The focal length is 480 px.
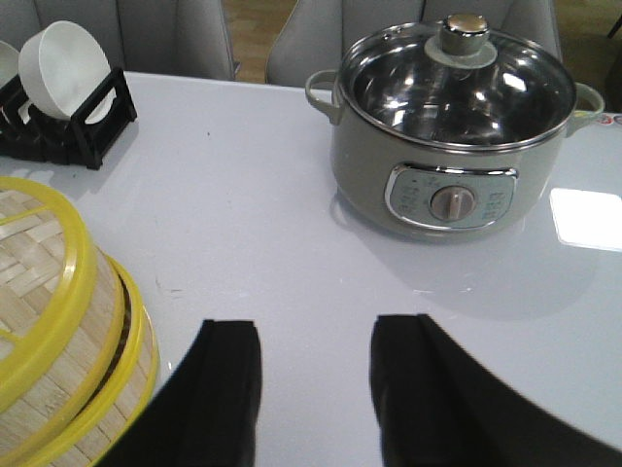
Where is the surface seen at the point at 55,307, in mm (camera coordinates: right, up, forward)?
(-157, -53, 301)

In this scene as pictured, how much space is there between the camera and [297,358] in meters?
0.437

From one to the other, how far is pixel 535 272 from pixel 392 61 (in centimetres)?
27.3

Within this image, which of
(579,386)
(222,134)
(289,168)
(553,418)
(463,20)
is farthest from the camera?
(222,134)

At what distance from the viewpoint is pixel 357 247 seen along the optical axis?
0.531 meters

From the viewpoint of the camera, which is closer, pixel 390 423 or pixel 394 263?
pixel 390 423

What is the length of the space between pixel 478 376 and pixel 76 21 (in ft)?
3.191

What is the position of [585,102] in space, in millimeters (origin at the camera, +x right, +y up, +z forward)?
(299, 129, 519)

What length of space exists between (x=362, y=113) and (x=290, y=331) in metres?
0.220

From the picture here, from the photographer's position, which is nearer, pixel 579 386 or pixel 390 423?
pixel 390 423

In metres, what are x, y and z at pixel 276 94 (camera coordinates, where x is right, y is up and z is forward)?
(-0.048, 0.194, 0.731)

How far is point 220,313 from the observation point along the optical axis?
47.1 cm

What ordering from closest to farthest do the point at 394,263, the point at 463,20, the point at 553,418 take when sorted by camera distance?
the point at 553,418, the point at 463,20, the point at 394,263

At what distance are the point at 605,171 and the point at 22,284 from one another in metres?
0.656

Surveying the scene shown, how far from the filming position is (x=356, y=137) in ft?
1.567

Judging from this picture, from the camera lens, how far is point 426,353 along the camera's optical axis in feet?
0.320

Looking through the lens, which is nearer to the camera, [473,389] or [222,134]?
[473,389]

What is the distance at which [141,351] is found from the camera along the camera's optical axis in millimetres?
390

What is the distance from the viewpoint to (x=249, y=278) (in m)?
0.501

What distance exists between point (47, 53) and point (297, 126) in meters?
0.319

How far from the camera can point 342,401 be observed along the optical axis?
0.408m

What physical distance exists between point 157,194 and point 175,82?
0.822 ft

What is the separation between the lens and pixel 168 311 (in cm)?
47.2
